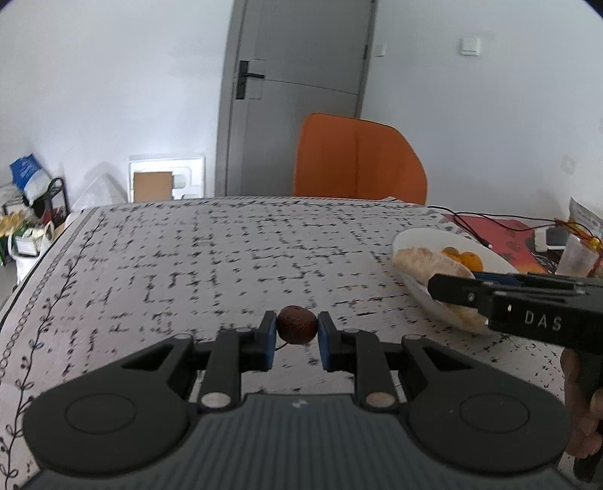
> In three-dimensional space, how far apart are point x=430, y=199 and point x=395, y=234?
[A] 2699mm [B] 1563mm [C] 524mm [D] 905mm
[D] 905mm
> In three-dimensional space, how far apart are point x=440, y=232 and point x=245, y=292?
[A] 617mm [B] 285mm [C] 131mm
[B] 285mm
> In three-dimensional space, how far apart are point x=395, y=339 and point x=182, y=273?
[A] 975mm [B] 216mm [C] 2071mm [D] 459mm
[B] 216mm
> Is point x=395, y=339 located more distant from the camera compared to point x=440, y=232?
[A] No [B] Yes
[A] No
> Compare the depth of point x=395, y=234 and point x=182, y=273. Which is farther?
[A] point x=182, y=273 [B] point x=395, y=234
[B] point x=395, y=234
